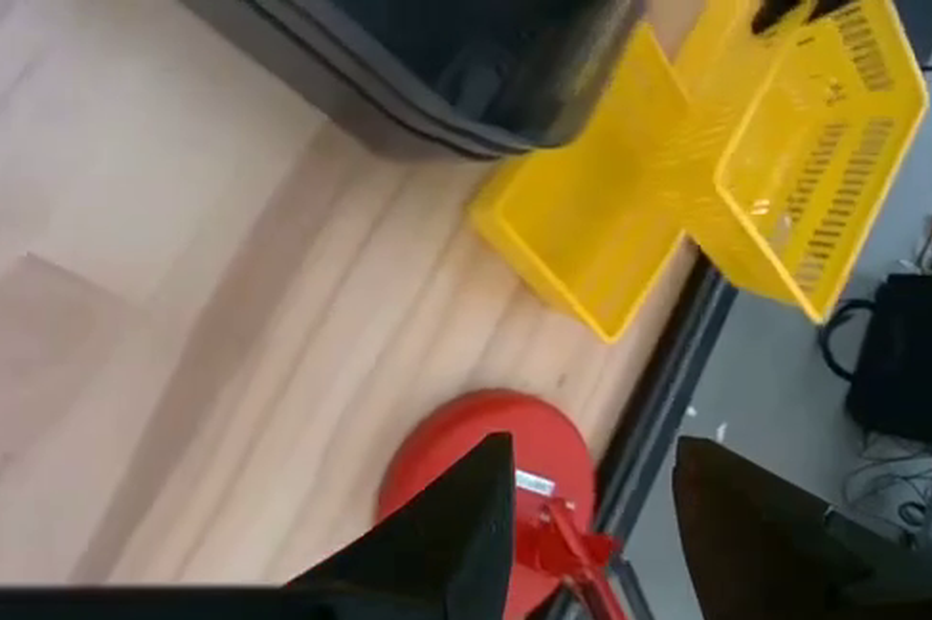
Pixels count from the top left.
- What's the left/right, up/down, in/out move that gets the jaws onto the yellow basket at pixel [816, 150]?
a) left 16cm, down 4cm and forward 30cm
b) right 16cm, up 4cm and forward 30cm
c) left 16cm, up 4cm and forward 30cm
d) right 16cm, down 4cm and forward 30cm
- b) right 16cm, up 4cm and forward 30cm
